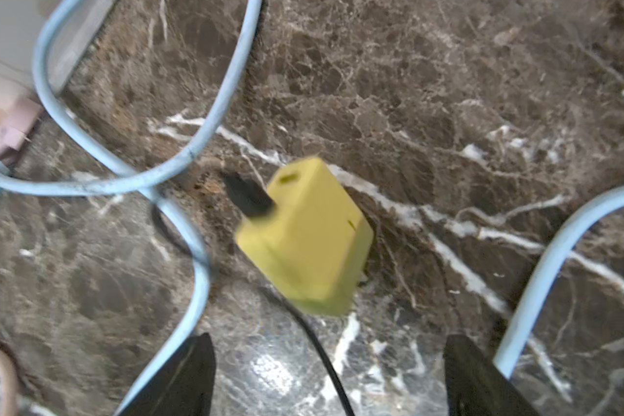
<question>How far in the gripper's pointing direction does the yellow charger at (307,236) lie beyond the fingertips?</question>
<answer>around 0.036 meters</answer>
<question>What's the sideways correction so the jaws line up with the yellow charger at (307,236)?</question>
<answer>0.007 meters left</answer>
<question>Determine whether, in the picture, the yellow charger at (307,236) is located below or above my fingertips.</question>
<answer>above</answer>
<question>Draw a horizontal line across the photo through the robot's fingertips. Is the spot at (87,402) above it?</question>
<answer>no</answer>
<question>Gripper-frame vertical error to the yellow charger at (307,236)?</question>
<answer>0.012 meters up</answer>
